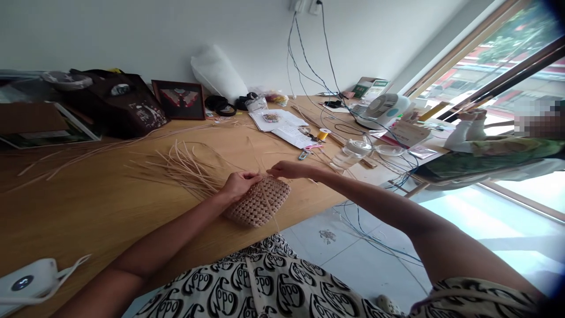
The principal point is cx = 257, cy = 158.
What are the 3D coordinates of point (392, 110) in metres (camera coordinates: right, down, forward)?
(0.838, -0.393, 0.860)

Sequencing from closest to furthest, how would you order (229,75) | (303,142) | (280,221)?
(280,221) → (303,142) → (229,75)

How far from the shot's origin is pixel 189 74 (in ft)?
2.92

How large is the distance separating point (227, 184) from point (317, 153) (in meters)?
0.50

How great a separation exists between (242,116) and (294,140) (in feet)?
1.36

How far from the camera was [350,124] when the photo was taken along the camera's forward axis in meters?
0.97

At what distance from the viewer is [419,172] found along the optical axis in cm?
111.9

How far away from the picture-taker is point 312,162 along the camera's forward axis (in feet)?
1.93

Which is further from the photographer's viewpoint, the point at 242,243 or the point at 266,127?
the point at 266,127

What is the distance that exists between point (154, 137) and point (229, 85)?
2.048 ft

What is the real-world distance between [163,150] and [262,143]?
1.324 feet

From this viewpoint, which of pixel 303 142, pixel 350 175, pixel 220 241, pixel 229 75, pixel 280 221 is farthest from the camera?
pixel 229 75

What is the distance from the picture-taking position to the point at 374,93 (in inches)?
66.80

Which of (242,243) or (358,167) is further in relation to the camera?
(358,167)

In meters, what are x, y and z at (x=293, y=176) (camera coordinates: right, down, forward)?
(0.083, 0.054, 0.323)

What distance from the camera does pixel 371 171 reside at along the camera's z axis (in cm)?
61.0

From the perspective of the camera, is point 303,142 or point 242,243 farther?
point 303,142

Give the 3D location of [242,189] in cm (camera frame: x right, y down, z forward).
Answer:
(-3.4, 9.1, 30.4)

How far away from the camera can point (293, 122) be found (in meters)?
0.86

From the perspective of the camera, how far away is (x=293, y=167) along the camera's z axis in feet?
1.04

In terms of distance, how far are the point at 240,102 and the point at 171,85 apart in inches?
16.61

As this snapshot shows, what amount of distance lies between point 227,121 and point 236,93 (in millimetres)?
324

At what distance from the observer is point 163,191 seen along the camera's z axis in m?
0.39
